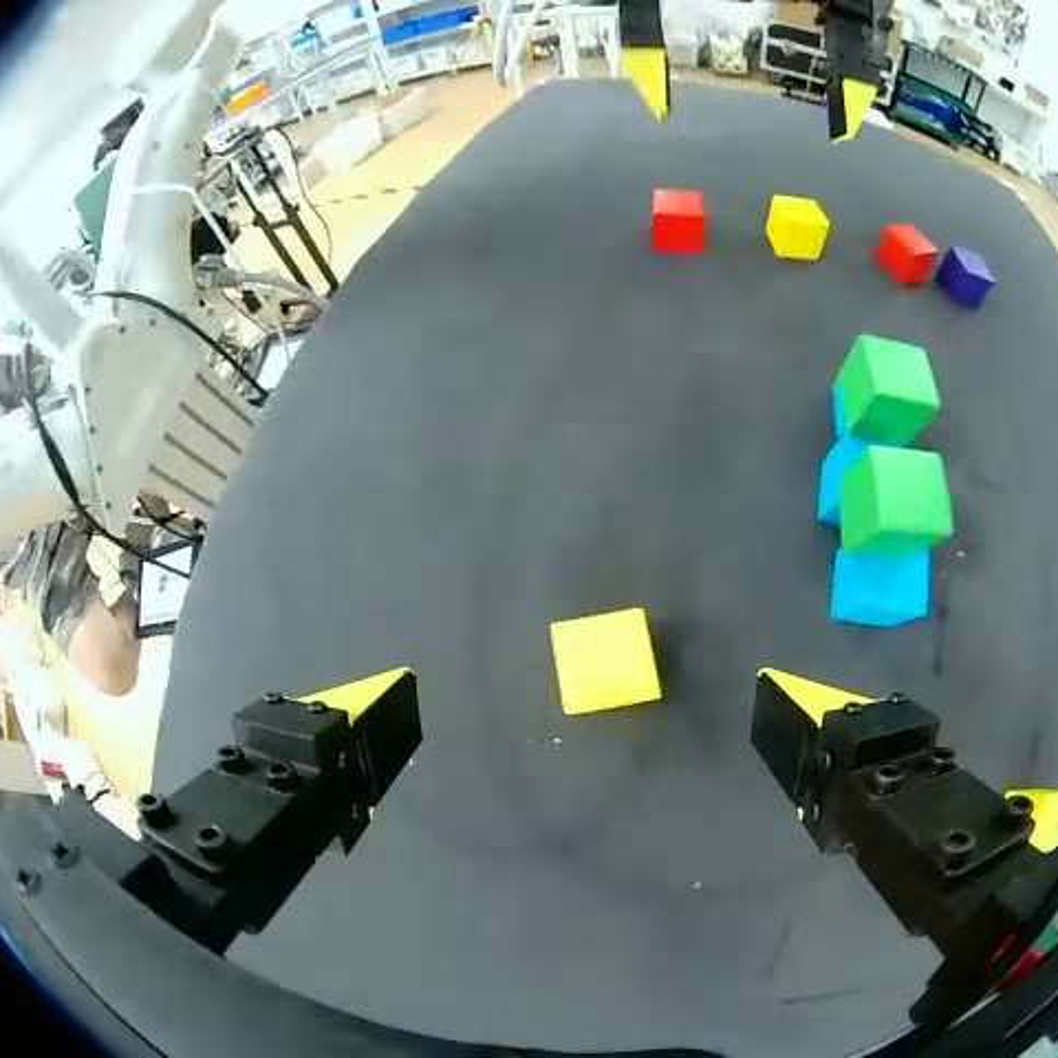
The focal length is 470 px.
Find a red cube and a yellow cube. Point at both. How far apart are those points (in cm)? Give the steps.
Red cube: pixel (679, 210), depth ≈ 22.3 cm
Yellow cube: pixel (605, 662), depth ≈ 14.0 cm
Difference in the image plane ≈ 22.4 cm
Depth difference = 22.3 - 14.0 = 8.3 cm
Total distance = √(difference in the image plane² + depth difference²) = √(22.4² + 8.3²) = 23.9 cm
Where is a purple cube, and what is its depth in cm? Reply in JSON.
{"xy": [964, 276], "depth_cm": 21.2}
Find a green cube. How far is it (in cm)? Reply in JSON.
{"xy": [893, 486], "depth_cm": 12.5}
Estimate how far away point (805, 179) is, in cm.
28.6
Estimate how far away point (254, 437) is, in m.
0.221
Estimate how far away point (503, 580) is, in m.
0.183
